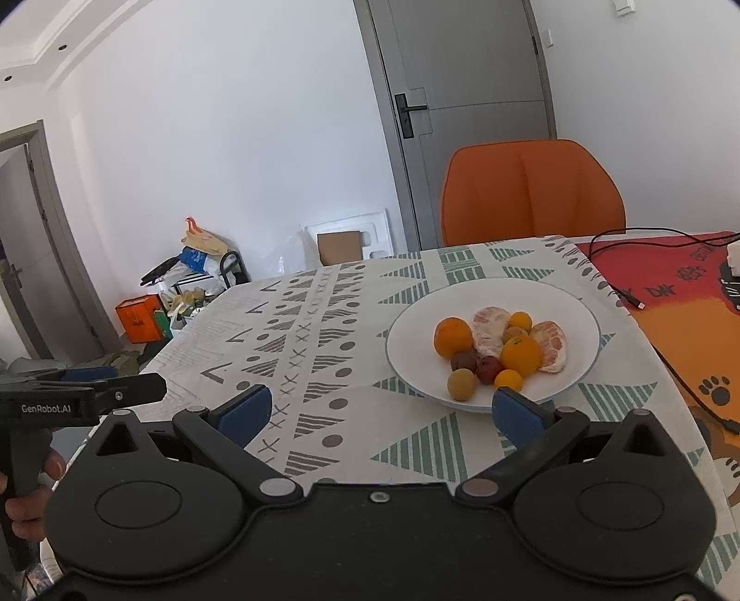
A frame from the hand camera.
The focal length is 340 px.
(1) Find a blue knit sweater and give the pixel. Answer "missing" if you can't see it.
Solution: missing
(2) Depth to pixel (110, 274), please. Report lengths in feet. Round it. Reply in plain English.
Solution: 7 feet, roughly.
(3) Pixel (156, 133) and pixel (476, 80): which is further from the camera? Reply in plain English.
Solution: Pixel (156, 133) is farther.
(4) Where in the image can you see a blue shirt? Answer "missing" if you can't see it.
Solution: missing
